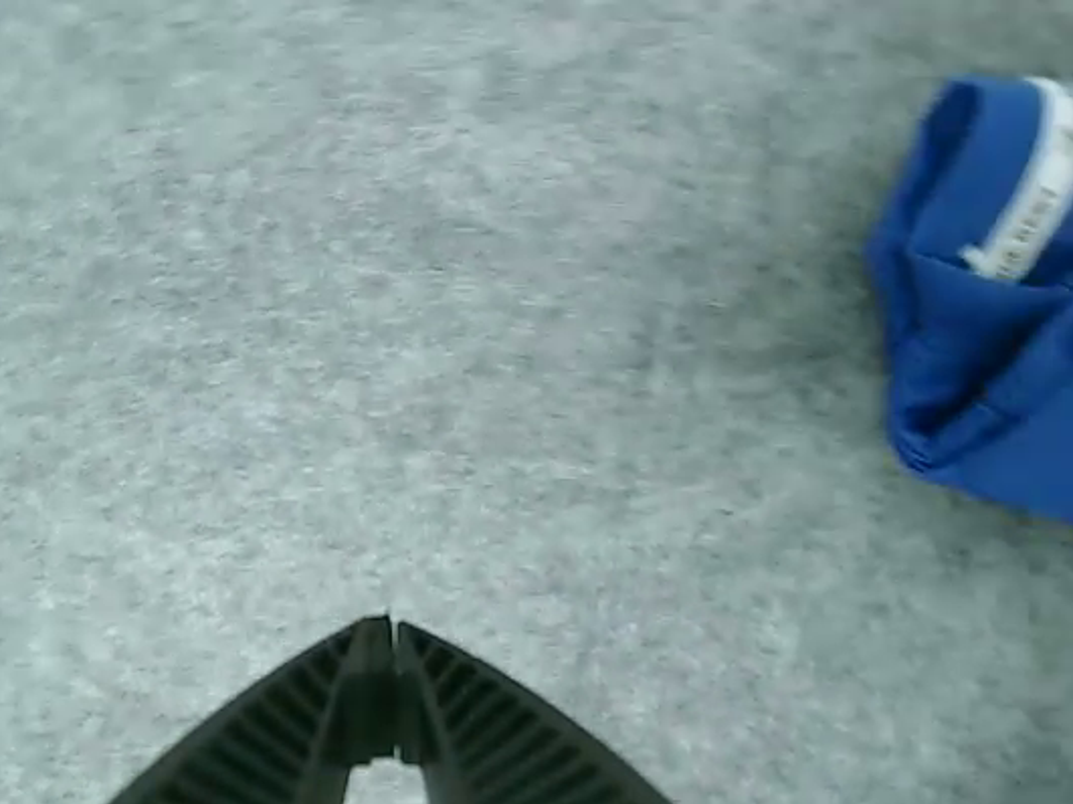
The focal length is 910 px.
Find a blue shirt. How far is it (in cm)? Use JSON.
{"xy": [983, 364], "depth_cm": 21.3}
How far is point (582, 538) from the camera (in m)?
0.260
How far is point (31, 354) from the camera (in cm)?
29.1
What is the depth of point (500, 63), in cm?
25.4
